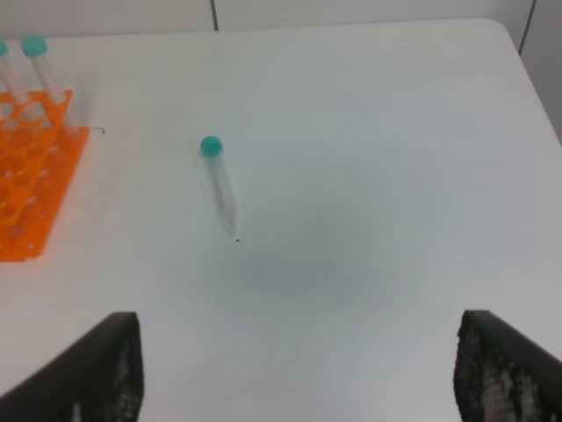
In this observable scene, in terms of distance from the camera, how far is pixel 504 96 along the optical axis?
586mm

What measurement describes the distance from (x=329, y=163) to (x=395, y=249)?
0.118 metres

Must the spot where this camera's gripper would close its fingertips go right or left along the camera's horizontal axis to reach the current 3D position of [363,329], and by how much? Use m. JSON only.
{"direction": "right", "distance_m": 0.060}

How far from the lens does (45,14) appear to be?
0.666 m

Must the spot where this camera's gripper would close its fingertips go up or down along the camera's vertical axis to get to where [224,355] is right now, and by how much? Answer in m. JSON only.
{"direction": "down", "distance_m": 0.078}

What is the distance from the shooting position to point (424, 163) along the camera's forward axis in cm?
52.5

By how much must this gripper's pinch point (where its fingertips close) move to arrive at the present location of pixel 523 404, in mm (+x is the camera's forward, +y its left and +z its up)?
(-11, -46, -9)

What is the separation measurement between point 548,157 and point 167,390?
40.9 cm

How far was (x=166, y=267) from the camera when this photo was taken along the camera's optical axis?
0.455 m

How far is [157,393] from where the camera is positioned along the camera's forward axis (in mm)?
386

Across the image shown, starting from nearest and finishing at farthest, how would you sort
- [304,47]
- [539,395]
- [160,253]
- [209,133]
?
[539,395]
[160,253]
[209,133]
[304,47]

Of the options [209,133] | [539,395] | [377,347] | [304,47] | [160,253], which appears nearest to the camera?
[539,395]

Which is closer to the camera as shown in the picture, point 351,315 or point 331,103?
point 351,315

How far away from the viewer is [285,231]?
1.561 ft

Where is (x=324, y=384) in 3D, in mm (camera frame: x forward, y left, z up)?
(385, -30, -124)

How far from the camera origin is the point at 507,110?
0.571 metres

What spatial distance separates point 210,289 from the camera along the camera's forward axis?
44.0 centimetres

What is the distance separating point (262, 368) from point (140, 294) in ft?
0.399

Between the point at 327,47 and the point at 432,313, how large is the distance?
373 millimetres

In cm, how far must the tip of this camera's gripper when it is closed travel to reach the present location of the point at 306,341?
29.6

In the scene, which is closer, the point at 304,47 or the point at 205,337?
the point at 205,337

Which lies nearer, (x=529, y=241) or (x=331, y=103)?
(x=529, y=241)

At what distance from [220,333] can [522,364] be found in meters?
0.327

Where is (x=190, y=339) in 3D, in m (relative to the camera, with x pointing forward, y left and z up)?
(0.412, 0.071, -0.098)

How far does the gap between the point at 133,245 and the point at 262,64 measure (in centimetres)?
28.6

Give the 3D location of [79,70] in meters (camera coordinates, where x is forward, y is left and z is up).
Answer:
(0.643, 0.242, 0.168)

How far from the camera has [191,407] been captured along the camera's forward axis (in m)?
0.378
